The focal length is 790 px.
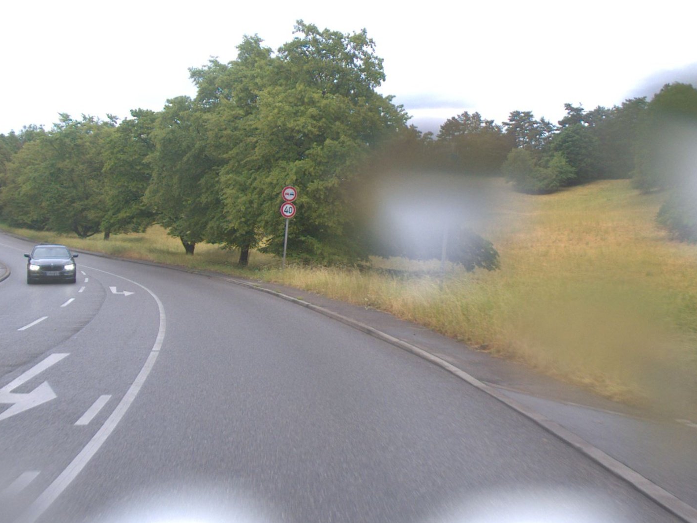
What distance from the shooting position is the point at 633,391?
29.4ft

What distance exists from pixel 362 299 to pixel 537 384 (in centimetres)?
1163

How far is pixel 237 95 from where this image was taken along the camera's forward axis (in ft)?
145

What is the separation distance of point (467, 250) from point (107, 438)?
117 ft

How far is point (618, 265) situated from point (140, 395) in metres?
42.7

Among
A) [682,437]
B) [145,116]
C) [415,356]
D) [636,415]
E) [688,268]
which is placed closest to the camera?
[682,437]

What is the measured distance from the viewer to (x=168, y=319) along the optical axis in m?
17.6

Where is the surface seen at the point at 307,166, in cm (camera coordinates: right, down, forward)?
(-179, -394, 3452)

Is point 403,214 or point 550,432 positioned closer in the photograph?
point 550,432

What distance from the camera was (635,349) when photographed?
1087 cm

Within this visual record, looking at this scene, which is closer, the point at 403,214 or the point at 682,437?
the point at 682,437

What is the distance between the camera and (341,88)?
128 ft

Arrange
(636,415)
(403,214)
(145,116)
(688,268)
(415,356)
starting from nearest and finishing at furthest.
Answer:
(636,415) < (415,356) < (403,214) < (688,268) < (145,116)

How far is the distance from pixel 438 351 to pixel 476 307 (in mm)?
2500

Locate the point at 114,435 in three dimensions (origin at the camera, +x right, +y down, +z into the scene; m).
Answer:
(-1.99, 1.41, 6.77)

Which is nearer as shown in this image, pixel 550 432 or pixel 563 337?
pixel 550 432

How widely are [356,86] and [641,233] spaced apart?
38.9m

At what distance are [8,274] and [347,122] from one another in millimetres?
16918

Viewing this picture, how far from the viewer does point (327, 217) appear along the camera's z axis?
113 ft

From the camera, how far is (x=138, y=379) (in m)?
9.49

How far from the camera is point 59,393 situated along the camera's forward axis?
869cm

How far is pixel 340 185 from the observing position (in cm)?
3783

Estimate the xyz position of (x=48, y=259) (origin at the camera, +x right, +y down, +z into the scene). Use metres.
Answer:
(-12.14, -0.08, 32.11)
